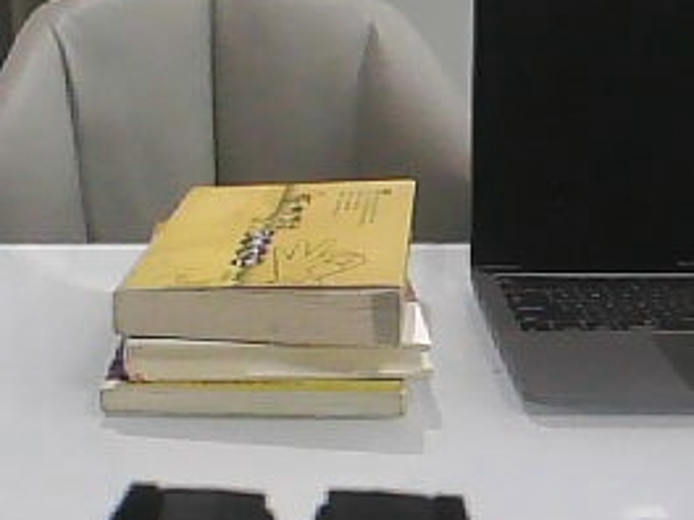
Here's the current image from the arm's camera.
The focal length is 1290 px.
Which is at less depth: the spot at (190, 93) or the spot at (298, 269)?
The spot at (298, 269).
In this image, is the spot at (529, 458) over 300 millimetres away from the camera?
Yep.
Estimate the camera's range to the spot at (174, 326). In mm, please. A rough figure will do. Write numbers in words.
Six hundred thirty-two millimetres.
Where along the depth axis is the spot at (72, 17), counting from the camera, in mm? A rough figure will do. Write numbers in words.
One thousand one hundred thirty-eight millimetres.
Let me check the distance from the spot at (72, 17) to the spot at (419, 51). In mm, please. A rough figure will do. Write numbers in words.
Three hundred eleven millimetres.
